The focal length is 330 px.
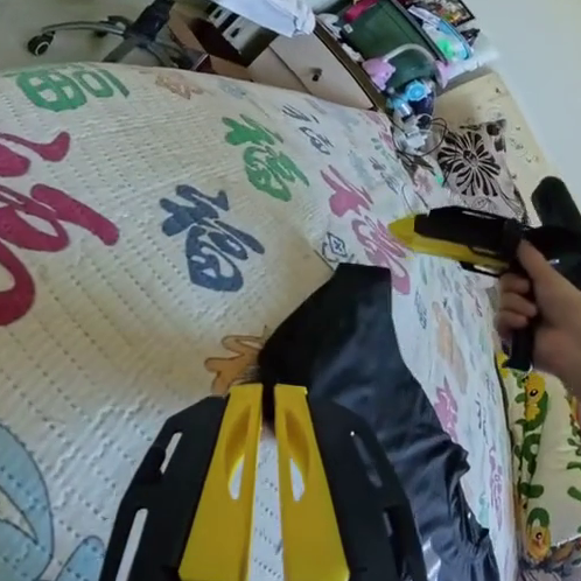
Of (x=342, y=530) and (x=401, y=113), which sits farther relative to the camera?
(x=401, y=113)

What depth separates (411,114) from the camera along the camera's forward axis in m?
1.250

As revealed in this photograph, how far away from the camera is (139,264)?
0.166 meters

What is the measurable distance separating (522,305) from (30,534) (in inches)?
13.69

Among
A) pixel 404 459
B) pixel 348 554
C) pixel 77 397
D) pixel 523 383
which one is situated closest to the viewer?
pixel 348 554

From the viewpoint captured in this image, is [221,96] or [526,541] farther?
[526,541]

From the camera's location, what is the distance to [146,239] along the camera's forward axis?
6.95 inches

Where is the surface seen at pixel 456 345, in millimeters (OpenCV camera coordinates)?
(339, 97, 617)

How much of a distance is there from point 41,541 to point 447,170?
1.524m

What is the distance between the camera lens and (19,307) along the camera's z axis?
0.111 meters

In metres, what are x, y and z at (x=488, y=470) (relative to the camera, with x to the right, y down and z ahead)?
(0.426, 0.345, 0.543)

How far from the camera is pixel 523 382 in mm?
1048

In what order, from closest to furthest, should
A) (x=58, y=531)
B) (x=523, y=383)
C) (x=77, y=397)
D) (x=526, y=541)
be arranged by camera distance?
(x=58, y=531) → (x=77, y=397) → (x=526, y=541) → (x=523, y=383)

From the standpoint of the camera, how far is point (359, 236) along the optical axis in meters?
0.411

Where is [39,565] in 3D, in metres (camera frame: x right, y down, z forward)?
(-0.095, 0.094, 0.068)

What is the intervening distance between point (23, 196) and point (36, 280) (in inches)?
1.92

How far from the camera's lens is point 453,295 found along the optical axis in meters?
0.791

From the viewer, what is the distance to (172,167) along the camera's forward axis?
219 mm

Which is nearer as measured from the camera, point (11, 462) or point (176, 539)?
point (176, 539)

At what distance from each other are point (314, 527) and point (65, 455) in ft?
0.340

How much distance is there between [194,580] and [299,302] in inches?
8.51

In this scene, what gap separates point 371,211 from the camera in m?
0.504

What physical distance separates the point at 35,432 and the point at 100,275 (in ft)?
0.263
